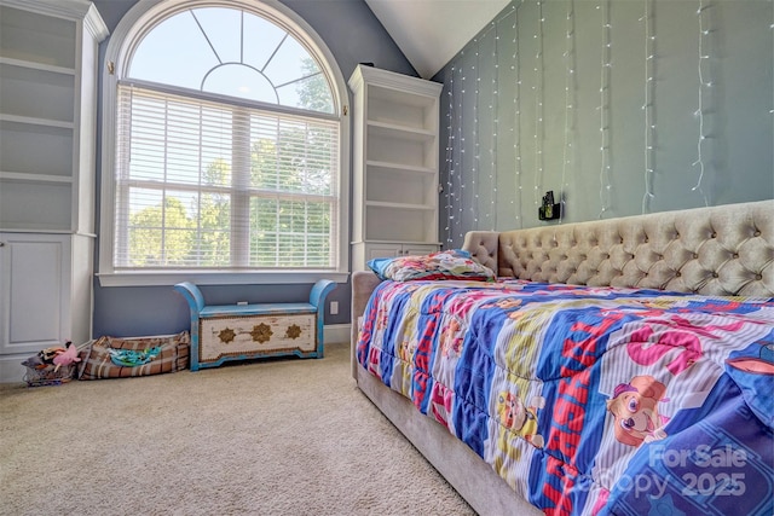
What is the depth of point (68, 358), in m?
2.072
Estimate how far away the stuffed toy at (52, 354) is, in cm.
206.3
